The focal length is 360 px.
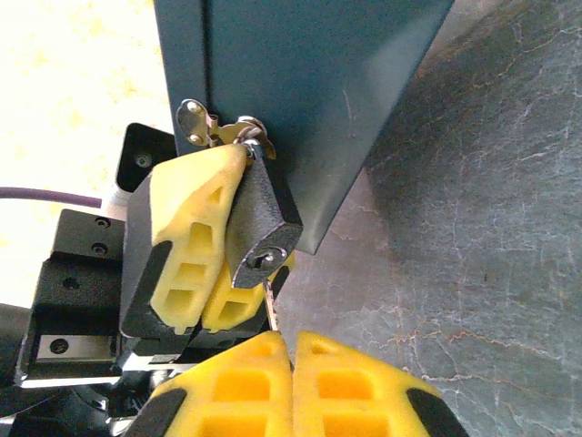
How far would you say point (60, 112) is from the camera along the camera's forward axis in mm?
539

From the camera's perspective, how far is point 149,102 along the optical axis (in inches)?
22.69

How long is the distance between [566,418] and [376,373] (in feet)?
0.244

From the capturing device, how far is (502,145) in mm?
141

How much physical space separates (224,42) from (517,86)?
0.379 ft

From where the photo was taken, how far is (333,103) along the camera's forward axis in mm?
108

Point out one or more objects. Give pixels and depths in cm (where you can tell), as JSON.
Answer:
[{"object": "tin", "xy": [300, 91], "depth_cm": 10.9}, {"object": "key", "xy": [270, 305]}, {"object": "padlock", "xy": [265, 218], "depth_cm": 10.0}]

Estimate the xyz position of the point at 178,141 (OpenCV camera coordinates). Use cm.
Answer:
(-4.6, -2.9, 14.1)

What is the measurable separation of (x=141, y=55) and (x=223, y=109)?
21.05 inches

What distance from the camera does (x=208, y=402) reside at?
0.061 metres

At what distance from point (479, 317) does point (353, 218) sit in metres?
0.112

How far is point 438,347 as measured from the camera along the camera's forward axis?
0.483 ft

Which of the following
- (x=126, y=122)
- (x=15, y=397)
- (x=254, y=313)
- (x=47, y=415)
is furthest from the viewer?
(x=126, y=122)

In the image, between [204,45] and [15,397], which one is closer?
[204,45]

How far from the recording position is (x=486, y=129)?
0.150 metres

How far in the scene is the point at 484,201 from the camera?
5.63 inches

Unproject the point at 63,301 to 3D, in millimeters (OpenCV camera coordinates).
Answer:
(-87, 32, 132)

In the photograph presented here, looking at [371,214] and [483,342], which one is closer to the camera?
[483,342]
